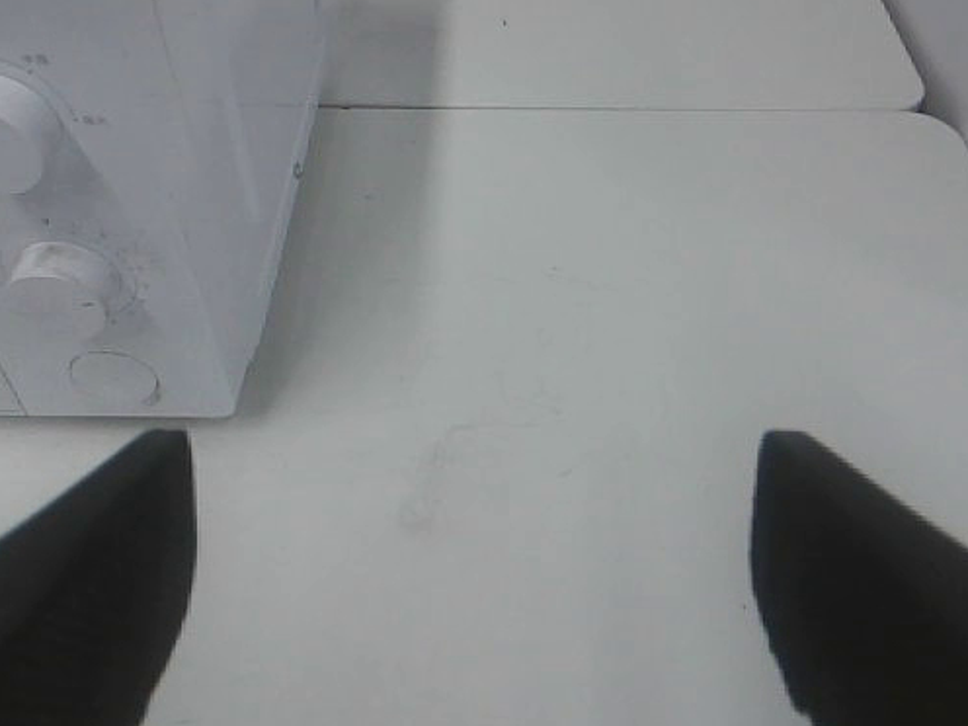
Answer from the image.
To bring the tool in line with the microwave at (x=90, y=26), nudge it left.
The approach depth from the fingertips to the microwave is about 19.9 centimeters.
